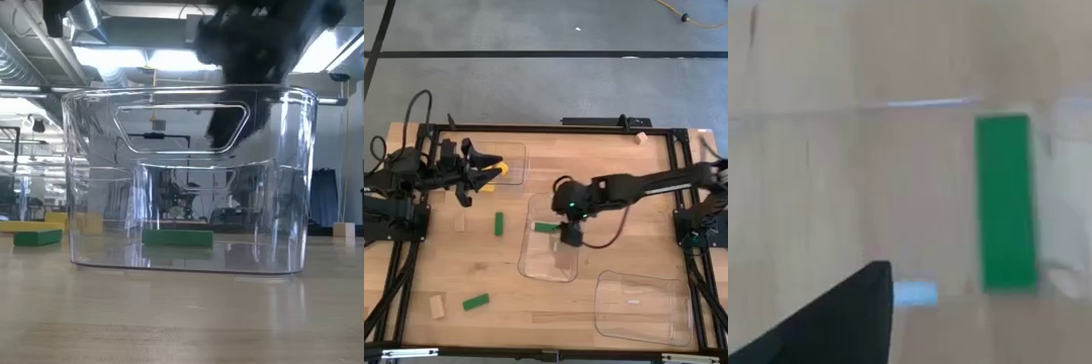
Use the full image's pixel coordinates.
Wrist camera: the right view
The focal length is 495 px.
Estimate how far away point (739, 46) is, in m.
0.265
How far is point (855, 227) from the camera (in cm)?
24.1
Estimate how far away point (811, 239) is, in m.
0.241
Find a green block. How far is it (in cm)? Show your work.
Location: (1005, 202)
Edge pixels: (1001, 113), (1010, 292)
Size in pixels = √((1010 − 1001)² + (292 − 113)²) = 179 px
Real size ≈ 8.6 cm
Depth = focal length × real size ÷ size in pixels = 495 × 8.6 ÷ 179 = 23.8 cm
